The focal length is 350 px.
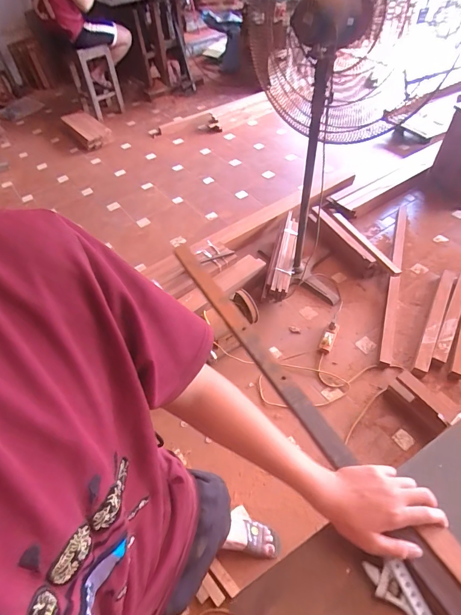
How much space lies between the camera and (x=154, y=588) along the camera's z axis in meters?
0.440

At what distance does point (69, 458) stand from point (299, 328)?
5.120 feet

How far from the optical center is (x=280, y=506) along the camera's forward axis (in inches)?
48.39

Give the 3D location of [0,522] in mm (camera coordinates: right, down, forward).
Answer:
(-119, 111, 181)

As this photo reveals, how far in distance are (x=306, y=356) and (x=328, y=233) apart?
2.533ft

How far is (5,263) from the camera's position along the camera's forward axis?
0.192 metres

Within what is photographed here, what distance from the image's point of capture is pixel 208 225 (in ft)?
7.654

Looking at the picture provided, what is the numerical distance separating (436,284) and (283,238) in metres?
0.846

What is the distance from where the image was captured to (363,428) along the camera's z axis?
1400 mm

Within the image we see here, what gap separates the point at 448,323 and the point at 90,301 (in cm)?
183.8

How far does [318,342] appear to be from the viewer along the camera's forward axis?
162.4 cm

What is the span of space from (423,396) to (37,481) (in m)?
1.446

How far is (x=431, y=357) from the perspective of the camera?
152.8 cm

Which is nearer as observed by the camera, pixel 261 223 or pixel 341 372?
pixel 341 372

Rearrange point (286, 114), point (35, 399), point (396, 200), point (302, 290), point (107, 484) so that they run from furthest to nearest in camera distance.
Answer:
point (396, 200)
point (302, 290)
point (286, 114)
point (107, 484)
point (35, 399)

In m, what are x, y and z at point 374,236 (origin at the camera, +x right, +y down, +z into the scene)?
(0.882, -0.435, 2.155)

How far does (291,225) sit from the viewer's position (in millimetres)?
2027

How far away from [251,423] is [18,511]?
0.288m

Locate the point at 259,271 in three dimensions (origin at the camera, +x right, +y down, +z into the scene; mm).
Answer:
(152, -190, 1825)

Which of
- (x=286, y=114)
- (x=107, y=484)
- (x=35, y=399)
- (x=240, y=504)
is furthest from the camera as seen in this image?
(x=286, y=114)

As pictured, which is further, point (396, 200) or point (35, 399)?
point (396, 200)

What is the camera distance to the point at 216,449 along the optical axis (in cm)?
135.3

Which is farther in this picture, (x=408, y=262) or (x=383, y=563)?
(x=408, y=262)
